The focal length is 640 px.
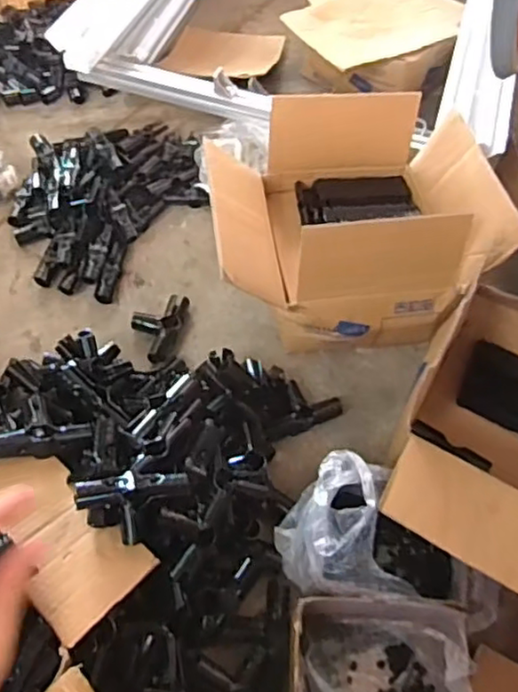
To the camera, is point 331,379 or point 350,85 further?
point 350,85

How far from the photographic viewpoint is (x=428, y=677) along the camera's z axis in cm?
81.8

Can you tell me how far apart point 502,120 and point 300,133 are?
39.8 cm

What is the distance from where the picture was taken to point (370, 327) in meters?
1.060

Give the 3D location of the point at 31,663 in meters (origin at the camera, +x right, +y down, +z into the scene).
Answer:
(-0.237, 0.331, 0.657)

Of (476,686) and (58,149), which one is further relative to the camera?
(58,149)

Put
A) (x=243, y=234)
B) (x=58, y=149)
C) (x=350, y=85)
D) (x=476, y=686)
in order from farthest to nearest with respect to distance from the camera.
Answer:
1. (x=350, y=85)
2. (x=58, y=149)
3. (x=243, y=234)
4. (x=476, y=686)

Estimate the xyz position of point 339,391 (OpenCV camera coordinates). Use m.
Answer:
(0.134, 0.076, 1.068)

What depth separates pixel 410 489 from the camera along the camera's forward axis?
820mm

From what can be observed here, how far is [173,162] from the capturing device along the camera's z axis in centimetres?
130.7

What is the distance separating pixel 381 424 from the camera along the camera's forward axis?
3.364 feet

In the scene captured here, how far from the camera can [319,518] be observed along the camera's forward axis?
0.822 meters

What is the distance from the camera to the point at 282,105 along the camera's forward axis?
3.690 ft

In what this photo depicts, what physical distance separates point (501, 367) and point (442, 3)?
0.998m

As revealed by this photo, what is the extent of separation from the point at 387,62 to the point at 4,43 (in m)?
0.887

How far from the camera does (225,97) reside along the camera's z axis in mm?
1275

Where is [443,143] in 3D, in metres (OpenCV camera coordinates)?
(0.322, -0.353, 1.136)

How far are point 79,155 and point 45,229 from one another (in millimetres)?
175

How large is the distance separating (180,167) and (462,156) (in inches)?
21.46

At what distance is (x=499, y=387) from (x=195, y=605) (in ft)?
1.983

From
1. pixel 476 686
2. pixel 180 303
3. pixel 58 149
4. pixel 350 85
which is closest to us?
pixel 476 686

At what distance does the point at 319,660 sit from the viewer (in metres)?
0.776
